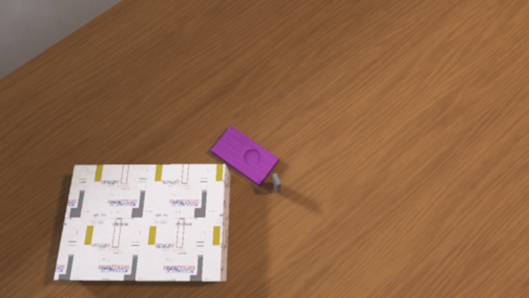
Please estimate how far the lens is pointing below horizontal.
About 71 degrees
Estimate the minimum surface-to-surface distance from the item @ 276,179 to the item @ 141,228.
About 6.2cm
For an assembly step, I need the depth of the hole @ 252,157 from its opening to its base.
About 0.3cm
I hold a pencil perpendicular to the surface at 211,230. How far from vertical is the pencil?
About 0 degrees
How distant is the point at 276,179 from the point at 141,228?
About 18.0cm
